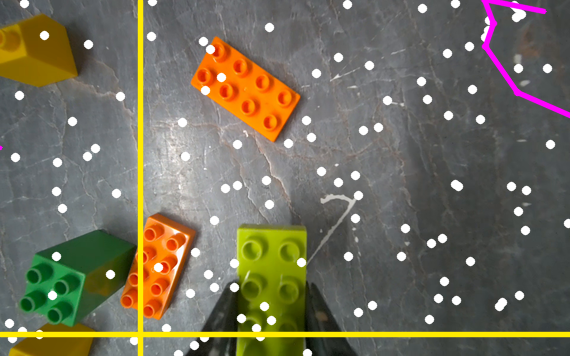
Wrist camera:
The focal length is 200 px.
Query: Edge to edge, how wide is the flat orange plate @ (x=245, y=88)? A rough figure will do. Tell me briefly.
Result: 3 centimeters
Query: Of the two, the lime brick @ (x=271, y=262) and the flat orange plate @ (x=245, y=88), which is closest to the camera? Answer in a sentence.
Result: The lime brick is closer.
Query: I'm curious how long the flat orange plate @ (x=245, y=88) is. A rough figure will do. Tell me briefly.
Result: Roughly 6 centimeters.
